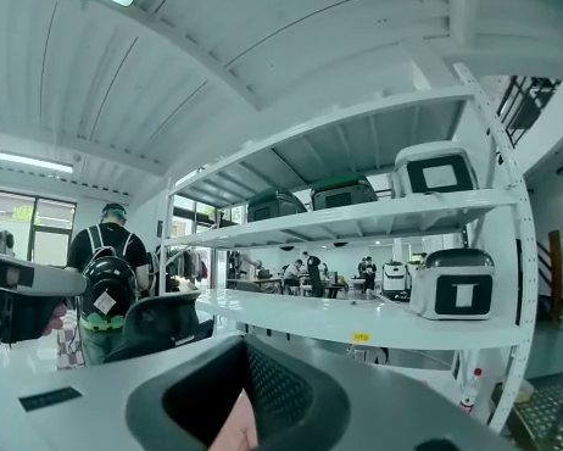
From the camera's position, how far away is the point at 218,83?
133.5cm

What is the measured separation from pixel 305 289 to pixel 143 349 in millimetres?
5080

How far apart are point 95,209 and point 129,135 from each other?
270.3 cm

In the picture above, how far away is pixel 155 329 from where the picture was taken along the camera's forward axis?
0.46 meters

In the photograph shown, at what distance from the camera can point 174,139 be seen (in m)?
2.22

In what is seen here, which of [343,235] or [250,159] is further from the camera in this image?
[343,235]

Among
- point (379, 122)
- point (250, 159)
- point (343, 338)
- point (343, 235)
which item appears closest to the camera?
point (343, 338)

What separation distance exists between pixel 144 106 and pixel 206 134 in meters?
0.85

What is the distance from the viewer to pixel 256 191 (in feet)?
5.13

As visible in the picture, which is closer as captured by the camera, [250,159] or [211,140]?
[250,159]

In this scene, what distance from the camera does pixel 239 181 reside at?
1348mm

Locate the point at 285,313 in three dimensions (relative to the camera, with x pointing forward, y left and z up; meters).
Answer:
(0.800, -0.030, -0.407)

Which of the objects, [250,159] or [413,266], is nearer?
[250,159]

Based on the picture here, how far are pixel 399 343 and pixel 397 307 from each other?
39.2cm

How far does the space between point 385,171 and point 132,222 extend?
5.17 meters

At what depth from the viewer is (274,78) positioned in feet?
5.07

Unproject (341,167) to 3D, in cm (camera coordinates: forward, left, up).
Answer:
(121.1, -40.1, 38.2)

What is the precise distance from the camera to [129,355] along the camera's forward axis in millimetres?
342

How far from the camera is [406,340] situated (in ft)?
1.56

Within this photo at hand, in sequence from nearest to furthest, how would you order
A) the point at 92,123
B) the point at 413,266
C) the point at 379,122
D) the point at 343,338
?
1. the point at 343,338
2. the point at 379,122
3. the point at 92,123
4. the point at 413,266

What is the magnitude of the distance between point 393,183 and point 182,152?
9.304 feet

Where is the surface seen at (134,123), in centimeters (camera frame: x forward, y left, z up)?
(174.4, 176.5, 136.2)

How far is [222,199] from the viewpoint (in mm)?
1667
